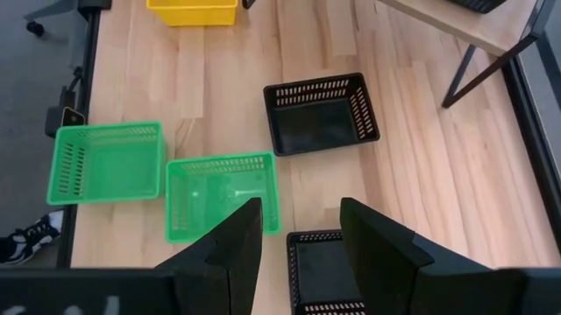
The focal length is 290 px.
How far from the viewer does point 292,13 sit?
1.740 ft

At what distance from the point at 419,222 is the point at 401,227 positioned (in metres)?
0.403

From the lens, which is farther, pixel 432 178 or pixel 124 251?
pixel 432 178

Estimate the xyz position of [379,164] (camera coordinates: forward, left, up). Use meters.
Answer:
(0.454, -0.163, -0.007)

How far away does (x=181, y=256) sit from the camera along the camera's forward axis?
6.2 centimetres

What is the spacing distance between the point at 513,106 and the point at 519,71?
6.1 cm

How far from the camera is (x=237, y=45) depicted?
51.1cm

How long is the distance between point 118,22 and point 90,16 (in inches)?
2.27

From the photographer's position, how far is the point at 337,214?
432 mm

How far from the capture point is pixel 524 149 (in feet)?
1.512

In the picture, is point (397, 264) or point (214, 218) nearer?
point (397, 264)

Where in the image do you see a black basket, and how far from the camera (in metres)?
[320,263], 0.410 metres

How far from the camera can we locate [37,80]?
1.392 m

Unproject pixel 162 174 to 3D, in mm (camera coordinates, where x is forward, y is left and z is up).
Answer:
(416, 169, -22)

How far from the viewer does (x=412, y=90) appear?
489mm

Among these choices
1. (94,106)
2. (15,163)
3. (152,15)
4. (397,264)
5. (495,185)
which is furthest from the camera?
(15,163)

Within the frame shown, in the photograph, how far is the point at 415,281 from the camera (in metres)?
0.061

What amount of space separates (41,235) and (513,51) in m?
1.556
